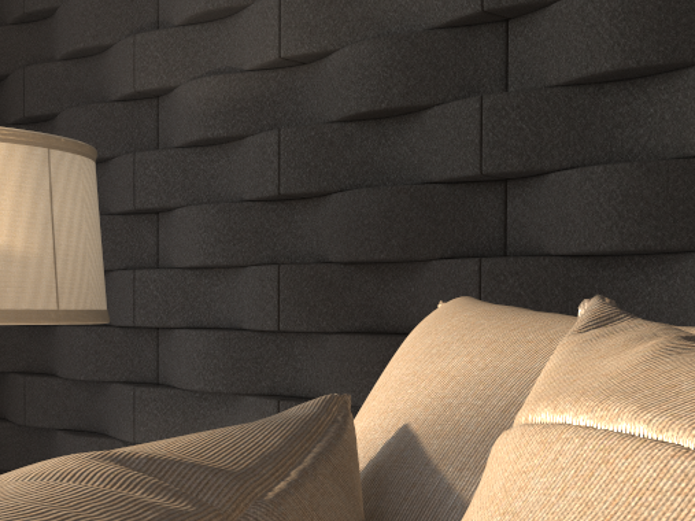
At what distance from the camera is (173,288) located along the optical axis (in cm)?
202

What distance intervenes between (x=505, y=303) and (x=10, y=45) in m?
1.43

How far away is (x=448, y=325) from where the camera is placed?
0.83 m

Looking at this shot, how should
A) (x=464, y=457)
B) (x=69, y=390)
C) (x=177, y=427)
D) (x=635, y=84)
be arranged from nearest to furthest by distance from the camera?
(x=464, y=457)
(x=635, y=84)
(x=177, y=427)
(x=69, y=390)

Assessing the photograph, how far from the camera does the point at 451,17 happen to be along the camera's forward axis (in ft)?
5.06

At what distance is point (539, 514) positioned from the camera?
344 mm

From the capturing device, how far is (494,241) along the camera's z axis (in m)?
1.52

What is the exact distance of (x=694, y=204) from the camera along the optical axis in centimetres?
127

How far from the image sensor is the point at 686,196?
1.28m

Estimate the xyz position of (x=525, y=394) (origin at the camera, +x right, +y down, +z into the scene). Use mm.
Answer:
(100, 75, 670)

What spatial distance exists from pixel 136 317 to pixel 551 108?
92 cm

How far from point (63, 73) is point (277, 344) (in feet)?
2.64

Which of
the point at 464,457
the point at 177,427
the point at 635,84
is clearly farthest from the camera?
the point at 177,427

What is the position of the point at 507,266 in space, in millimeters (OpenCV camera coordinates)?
(194, 8, 1452)

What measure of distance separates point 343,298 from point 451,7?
0.43 m

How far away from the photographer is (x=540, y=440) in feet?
1.28

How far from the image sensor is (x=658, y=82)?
1.34 meters

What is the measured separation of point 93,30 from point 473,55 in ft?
2.99

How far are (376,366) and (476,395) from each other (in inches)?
36.1

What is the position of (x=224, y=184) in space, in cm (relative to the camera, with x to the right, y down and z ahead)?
(-20, -12, 195)

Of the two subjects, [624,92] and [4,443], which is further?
[4,443]

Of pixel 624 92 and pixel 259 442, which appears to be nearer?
pixel 259 442

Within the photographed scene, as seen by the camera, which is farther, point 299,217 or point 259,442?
point 299,217
